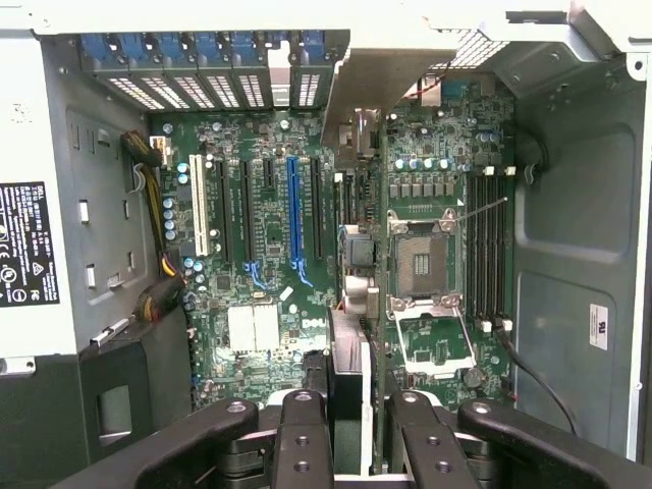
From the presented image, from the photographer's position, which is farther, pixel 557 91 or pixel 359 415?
pixel 557 91

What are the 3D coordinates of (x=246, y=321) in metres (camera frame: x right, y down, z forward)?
(-0.071, 0.065, 0.361)

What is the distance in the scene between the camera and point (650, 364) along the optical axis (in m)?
0.241

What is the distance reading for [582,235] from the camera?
29.4 cm

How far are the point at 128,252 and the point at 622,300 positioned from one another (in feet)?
1.118

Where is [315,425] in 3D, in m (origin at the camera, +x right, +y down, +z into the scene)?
(-0.002, 0.040, 0.091)

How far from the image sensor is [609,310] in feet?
0.886

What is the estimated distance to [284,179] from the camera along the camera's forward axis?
0.356 metres

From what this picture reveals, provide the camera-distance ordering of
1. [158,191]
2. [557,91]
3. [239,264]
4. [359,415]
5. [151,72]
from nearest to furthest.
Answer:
1. [359,415]
2. [151,72]
3. [557,91]
4. [158,191]
5. [239,264]

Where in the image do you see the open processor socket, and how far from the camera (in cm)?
[428,265], 37.5 cm

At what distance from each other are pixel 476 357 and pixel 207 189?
29.9 cm

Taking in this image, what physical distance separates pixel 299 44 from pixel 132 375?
0.735 feet

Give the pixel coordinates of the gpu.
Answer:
[348, 307]

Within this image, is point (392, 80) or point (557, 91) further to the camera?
point (557, 91)

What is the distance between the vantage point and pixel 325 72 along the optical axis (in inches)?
10.11

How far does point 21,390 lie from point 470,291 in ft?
1.134

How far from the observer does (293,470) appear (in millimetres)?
74

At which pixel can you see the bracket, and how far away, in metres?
[362,97], 0.111 metres

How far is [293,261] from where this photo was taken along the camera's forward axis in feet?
1.174

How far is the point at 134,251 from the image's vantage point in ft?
1.006
